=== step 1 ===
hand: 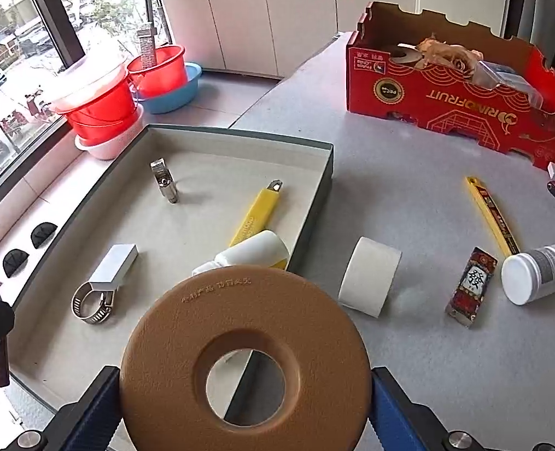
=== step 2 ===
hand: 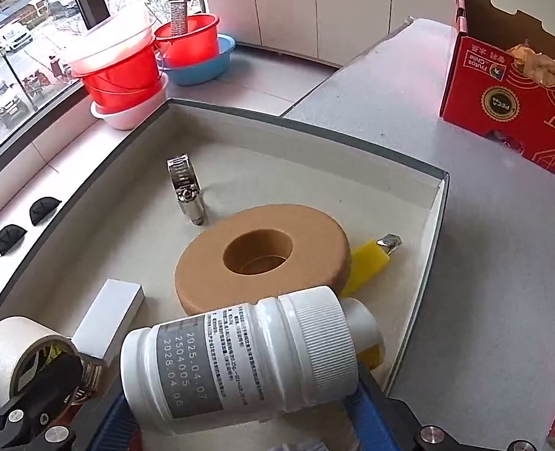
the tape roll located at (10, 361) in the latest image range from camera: 9.9 cm
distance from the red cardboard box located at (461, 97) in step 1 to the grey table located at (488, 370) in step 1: 27.3 cm
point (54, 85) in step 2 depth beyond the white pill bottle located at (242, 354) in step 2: 105.2 cm
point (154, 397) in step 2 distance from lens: 8.1 cm
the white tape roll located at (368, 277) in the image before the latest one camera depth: 20.2 cm
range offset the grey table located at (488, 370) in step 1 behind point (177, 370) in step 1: 9.8 cm
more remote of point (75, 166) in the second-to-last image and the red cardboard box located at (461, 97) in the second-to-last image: point (75, 166) in the second-to-last image
